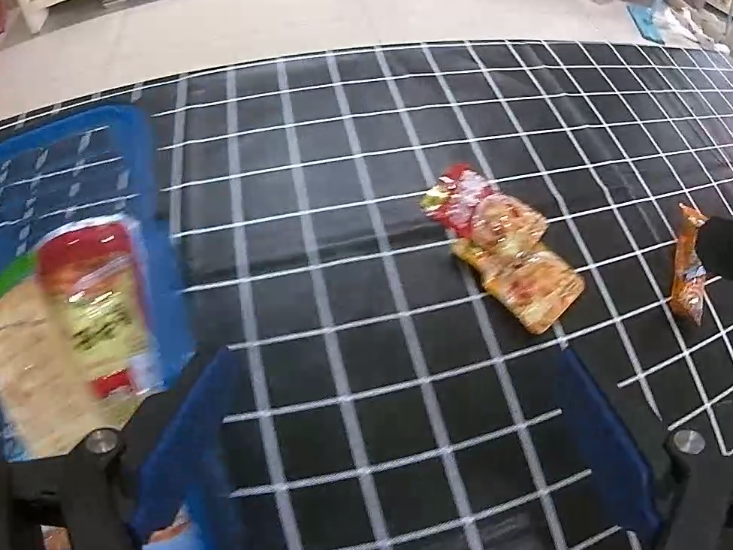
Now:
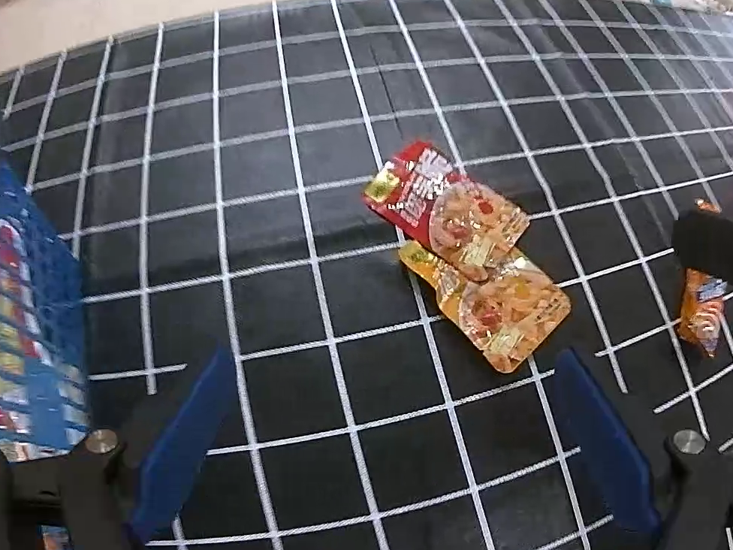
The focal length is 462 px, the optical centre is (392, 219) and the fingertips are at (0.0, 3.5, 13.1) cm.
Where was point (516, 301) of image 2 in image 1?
[543, 281]
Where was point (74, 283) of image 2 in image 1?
[179, 276]
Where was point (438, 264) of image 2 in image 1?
[482, 254]
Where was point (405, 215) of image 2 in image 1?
[453, 219]
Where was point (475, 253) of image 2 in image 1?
[509, 246]
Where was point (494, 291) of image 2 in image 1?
[526, 274]
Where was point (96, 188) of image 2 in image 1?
[182, 200]
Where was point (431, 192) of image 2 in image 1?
[473, 202]
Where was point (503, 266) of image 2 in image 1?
[531, 255]
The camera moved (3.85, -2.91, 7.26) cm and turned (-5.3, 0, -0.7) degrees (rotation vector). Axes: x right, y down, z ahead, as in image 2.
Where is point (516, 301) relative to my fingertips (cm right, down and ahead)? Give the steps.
Match in image 1: (543, 281)
Lens distortion: small
Without the rotation = (543, 281) rotated by (5.3, 0, 0.7) degrees = (541, 240)
Disparity in y = 240 - 301 = -61 px
Pixels from centre = 240 - 219 = 21 px
Depth = (focal length * move down - pixels from centre * move ahead) / disparity = (462 * (-2.91) - 21 * 7.26) / (-61) = (-1344.42 - 152.46) / (-61) = -1496.88 / (-61) = 24.5 cm
Right of the camera: about 6.8 cm
Down from the camera: about 4.5 cm
From the fingertips = (right, down, depth) - fingertips = (6.8, 4.5, 24.5) - (0.0, 3.5, 13.1) = (6.8, 1.0, 11.4) cm
Between the fingers? no
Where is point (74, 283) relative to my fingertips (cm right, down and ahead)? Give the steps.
Match in image 1: (179, 276)
Lens distortion: too large to triangulate
Estimated depth: about 21.9 cm
Right of the camera: about -18.4 cm
Down from the camera: about 3.7 cm
From the fingertips = (right, down, depth) - fingertips = (-18.4, 3.7, 21.9) - (0.0, 3.5, 13.1) = (-18.4, 0.2, 8.8) cm
Between the fingers? no
